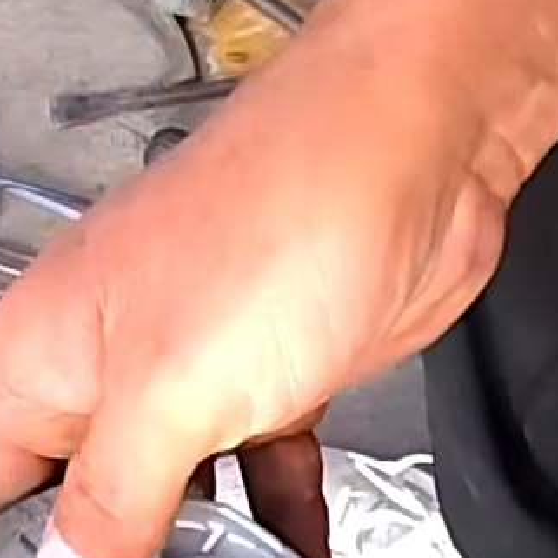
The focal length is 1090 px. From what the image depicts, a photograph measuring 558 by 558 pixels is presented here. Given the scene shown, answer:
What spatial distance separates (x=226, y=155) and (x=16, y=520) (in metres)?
0.090

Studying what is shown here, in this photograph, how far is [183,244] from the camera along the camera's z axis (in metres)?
0.184

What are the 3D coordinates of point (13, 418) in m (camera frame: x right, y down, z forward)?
(-0.052, 0.027, 0.209)

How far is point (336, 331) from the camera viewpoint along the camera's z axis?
0.182 metres

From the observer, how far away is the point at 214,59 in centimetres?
78.1

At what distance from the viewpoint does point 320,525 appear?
9.20 inches

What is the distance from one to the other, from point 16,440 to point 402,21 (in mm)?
108

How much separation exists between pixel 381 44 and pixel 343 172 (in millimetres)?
24

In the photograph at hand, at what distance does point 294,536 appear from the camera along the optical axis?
0.761ft

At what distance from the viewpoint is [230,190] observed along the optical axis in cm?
18.4

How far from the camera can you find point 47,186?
0.719m

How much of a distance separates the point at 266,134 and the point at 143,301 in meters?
0.035

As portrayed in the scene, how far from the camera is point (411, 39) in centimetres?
18.6

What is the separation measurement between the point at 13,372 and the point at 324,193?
0.230 ft

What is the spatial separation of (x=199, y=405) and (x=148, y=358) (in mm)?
12

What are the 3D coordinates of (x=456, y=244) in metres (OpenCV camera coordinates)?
(0.032, -0.006, 0.204)

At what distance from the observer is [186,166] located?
0.628ft

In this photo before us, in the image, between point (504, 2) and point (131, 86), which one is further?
point (131, 86)

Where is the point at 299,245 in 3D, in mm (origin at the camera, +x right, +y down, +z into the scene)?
(3, -5, 178)
